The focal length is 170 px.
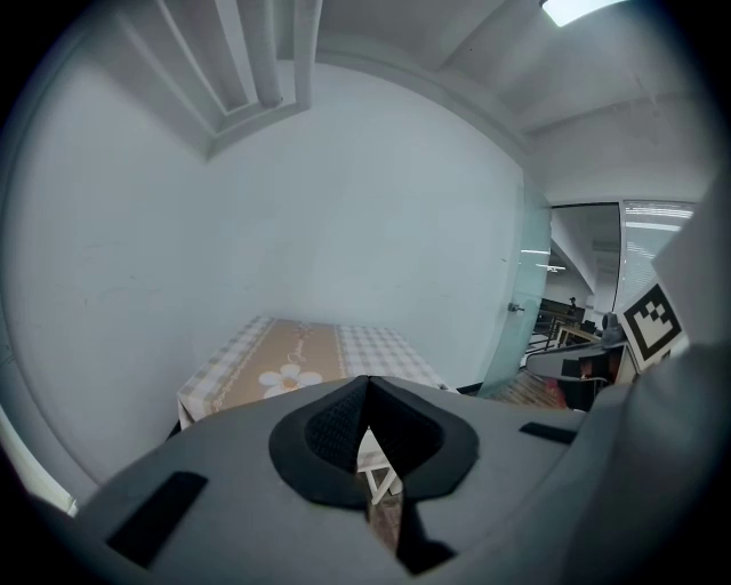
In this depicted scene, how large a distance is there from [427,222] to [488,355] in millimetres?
1405

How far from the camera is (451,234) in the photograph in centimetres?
111.6

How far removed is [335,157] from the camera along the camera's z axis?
2.676 feet

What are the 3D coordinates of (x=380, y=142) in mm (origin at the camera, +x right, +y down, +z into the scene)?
(79, -922, 858)

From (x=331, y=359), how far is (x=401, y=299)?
638 millimetres

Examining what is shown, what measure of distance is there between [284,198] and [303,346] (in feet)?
2.461

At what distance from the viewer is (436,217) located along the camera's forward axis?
3.464 ft

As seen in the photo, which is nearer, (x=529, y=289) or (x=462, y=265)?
(x=462, y=265)

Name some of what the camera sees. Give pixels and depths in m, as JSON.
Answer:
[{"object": "table", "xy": [286, 360], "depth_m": 0.515}]

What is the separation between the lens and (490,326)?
143.4 cm

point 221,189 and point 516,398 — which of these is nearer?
point 221,189

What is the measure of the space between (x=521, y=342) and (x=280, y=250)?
2.438 metres

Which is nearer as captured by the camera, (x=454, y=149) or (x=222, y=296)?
(x=222, y=296)

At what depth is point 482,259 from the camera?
4.119 ft

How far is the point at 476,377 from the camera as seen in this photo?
1.529m

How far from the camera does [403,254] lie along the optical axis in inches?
40.76

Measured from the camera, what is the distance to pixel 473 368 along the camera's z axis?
58.12 inches

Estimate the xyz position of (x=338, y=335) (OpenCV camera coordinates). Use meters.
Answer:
(-0.138, 0.199, 0.796)
